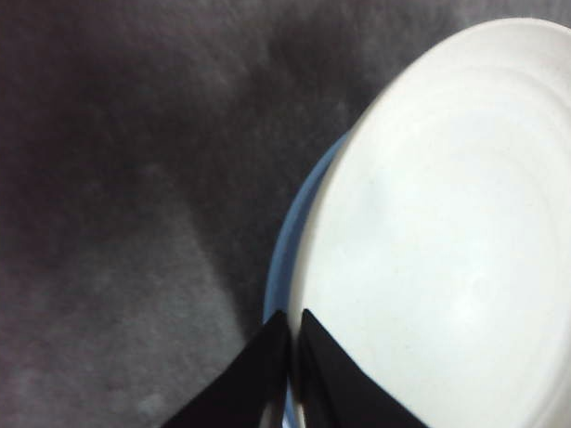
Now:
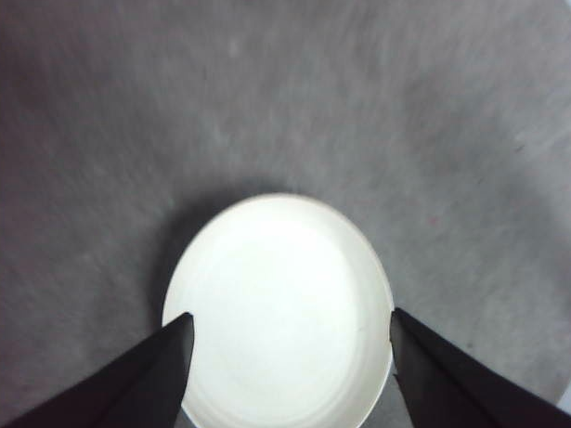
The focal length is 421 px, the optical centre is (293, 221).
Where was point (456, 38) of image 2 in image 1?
out of view
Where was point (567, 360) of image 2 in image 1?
out of view
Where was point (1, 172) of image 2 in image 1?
out of view
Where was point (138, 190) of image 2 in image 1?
[217, 22]
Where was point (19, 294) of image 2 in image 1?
out of view
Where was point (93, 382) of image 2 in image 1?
on the gripper
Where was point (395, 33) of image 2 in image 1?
out of view
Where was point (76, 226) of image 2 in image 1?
[90, 52]
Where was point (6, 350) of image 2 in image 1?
out of view
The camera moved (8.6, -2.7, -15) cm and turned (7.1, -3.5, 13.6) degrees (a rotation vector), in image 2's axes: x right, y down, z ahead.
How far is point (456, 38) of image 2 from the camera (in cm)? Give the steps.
Same point in image 1: out of view, so can't triangulate
Estimated depth ≈ 50.8 cm
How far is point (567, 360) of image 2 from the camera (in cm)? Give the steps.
Same point in image 1: out of view, so can't triangulate
Estimated depth ≈ 48.7 cm
